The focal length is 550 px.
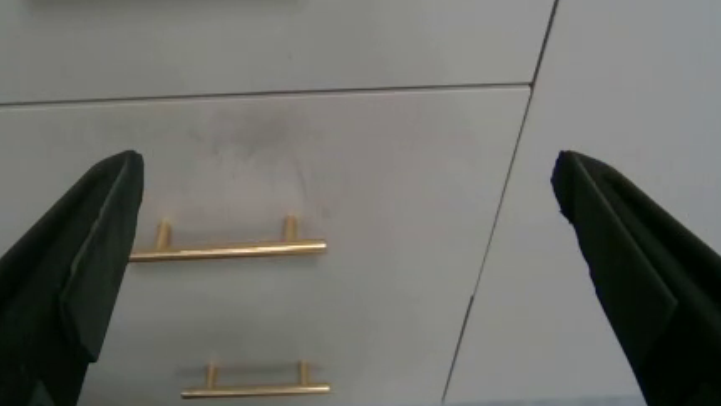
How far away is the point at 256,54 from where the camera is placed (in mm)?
285

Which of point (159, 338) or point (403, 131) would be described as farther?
point (159, 338)

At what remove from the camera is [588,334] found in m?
0.576

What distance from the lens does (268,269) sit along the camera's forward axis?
1.419 feet

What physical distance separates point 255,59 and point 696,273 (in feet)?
0.790

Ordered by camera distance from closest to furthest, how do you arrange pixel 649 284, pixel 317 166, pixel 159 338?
pixel 649 284, pixel 317 166, pixel 159 338

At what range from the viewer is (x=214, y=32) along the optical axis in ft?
0.894

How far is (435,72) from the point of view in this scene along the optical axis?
307mm

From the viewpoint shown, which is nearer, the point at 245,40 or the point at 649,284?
the point at 649,284

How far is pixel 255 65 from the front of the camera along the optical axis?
0.290 metres

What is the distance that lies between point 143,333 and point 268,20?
339 millimetres

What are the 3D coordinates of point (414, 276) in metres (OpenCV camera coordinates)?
(0.043, 0.060, 0.460)

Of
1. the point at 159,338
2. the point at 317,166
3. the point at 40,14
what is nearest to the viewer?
the point at 40,14

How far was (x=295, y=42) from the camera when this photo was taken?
0.283 meters

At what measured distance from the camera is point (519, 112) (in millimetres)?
337

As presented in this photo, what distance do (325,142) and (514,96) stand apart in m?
0.115

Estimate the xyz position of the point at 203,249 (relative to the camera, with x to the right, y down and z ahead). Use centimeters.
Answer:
(-11.3, 3.3, 38.7)

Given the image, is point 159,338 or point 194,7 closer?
point 194,7

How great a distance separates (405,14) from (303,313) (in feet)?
0.964

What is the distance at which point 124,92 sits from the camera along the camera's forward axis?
292 mm

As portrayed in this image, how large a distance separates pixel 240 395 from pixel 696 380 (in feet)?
1.764

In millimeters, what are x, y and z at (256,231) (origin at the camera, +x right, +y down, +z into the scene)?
(-76, 20, 393)

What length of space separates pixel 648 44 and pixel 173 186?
0.294 metres
